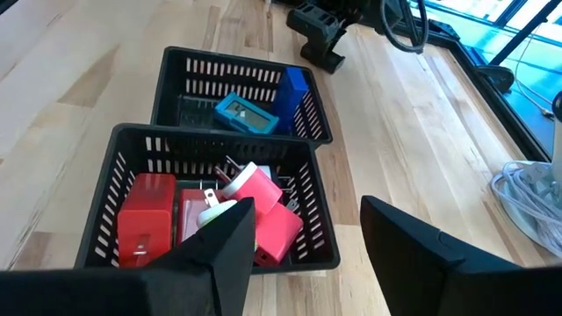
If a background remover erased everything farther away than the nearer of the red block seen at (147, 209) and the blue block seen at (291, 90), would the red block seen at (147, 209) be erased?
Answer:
No
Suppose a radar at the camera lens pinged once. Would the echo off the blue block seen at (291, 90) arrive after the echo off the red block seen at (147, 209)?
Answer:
Yes
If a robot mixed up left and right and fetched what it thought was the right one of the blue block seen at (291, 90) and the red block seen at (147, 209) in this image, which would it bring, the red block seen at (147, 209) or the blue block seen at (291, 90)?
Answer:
The red block
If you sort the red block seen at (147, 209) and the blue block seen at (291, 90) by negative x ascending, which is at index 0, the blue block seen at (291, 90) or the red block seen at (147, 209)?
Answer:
The blue block
